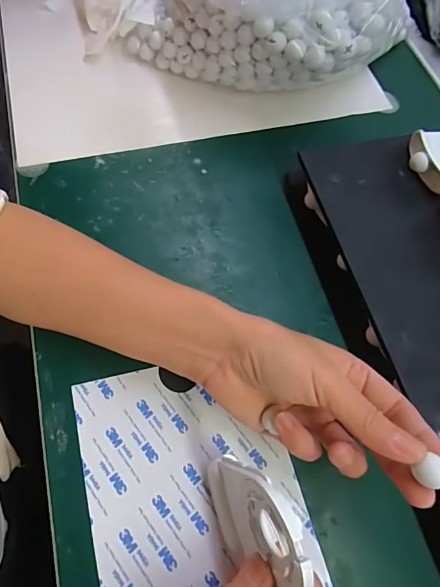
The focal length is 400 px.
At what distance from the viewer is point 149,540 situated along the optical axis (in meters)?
0.26

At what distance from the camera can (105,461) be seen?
0.890 feet

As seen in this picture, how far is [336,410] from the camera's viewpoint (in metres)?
0.23

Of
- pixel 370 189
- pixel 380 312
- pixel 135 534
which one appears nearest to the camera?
pixel 135 534

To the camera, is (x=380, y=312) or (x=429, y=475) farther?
(x=380, y=312)

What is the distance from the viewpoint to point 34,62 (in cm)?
40.2

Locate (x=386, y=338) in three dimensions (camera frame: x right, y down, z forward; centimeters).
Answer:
(11.1, 2.8, 30.7)

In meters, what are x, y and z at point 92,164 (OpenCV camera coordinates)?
(-0.118, -0.119, 0.343)

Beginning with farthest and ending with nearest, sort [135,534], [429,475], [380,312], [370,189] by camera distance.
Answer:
[370,189] > [380,312] > [135,534] > [429,475]

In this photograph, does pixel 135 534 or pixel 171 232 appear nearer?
pixel 135 534

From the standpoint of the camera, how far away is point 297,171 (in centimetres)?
38.3

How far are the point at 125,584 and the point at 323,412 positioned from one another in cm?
15.8

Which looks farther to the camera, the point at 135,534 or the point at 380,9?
the point at 380,9

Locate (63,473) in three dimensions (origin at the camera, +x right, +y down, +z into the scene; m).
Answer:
(-0.105, 0.117, 0.264)

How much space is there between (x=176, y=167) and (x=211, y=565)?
299mm

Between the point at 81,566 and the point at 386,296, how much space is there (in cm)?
27.1

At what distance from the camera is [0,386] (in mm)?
529

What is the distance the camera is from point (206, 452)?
28.7 centimetres

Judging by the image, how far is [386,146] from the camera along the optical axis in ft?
1.21

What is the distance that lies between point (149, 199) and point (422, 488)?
26.6cm

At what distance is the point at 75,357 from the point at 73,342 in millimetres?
11

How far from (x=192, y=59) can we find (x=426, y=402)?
0.35 meters

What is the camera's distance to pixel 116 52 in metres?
0.39
